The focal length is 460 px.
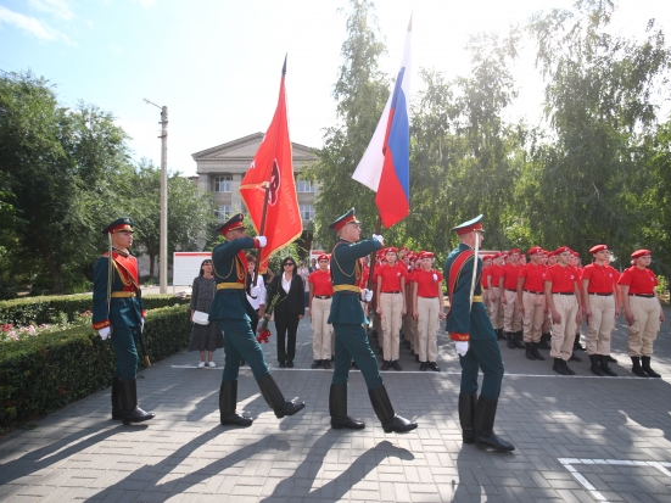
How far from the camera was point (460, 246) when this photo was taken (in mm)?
4847

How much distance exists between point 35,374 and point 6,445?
2.86 ft

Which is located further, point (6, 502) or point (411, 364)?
point (411, 364)

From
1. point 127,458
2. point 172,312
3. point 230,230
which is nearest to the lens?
point 127,458

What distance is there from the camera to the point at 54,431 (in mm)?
4888

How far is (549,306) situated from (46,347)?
295 inches

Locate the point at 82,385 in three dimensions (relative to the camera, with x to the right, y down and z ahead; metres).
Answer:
(-3.34, 1.77, 6.09)

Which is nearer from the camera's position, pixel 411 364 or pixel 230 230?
pixel 230 230

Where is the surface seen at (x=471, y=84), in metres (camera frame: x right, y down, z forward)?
(5.02, -6.14, 16.89)

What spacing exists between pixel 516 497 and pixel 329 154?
49.7 feet

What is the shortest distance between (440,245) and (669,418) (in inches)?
463

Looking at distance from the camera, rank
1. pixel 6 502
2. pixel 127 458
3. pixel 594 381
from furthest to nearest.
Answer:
pixel 594 381
pixel 127 458
pixel 6 502

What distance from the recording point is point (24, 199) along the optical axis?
25.2 meters

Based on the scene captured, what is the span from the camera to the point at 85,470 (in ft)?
13.0

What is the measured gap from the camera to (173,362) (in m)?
8.72

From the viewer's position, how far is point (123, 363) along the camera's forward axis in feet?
16.7

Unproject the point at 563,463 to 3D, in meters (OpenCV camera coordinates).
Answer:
(2.06, 1.92, 4.15)

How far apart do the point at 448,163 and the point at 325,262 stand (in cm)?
1058

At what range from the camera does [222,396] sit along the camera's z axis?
5099 millimetres

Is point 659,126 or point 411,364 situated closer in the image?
point 411,364

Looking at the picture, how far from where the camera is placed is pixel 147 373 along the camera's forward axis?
7.73 m

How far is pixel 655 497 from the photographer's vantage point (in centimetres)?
356

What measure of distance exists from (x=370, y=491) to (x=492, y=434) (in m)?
1.50
